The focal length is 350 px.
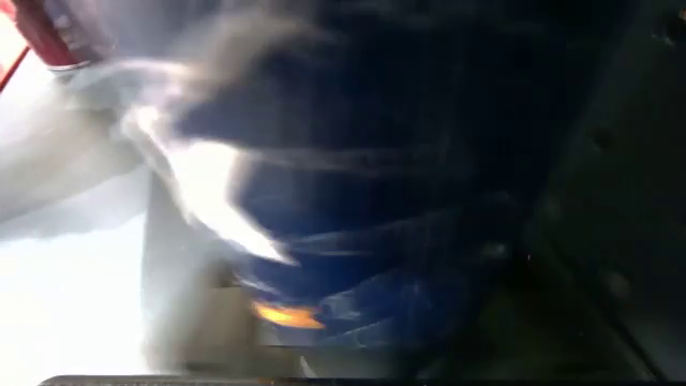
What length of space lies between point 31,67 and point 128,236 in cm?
26.7

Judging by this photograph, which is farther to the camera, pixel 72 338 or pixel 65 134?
pixel 65 134

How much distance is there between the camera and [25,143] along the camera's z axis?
271 millimetres

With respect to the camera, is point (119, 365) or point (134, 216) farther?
point (134, 216)

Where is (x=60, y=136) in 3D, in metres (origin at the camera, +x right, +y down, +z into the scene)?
(-0.216, -0.042, 0.273)

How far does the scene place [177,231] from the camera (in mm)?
204

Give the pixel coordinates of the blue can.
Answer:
(407, 214)

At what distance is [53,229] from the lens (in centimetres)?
21.3

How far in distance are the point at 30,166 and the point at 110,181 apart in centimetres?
7.0

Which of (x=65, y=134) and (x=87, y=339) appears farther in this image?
(x=65, y=134)

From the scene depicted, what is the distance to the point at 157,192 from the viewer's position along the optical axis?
226 mm

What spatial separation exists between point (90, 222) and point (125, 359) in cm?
9.7

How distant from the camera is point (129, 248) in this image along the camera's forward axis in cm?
20.1

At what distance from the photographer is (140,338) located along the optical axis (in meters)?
0.17

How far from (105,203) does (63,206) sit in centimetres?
2.7

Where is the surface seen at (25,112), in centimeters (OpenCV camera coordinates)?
(-26.4, -6.7, 29.7)

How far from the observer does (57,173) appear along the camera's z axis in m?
0.25

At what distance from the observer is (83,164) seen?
25.1 centimetres
